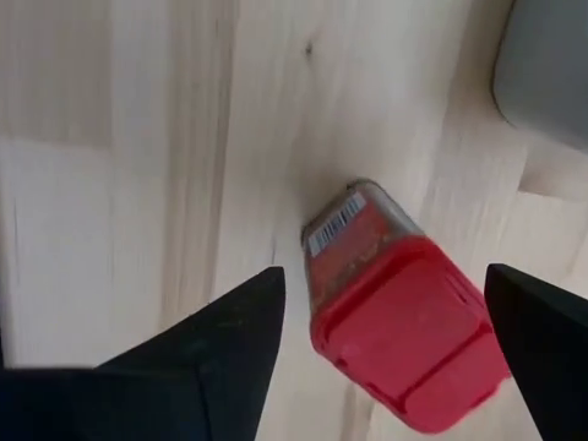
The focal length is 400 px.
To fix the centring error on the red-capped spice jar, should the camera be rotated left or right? right
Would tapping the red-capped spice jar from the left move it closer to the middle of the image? no
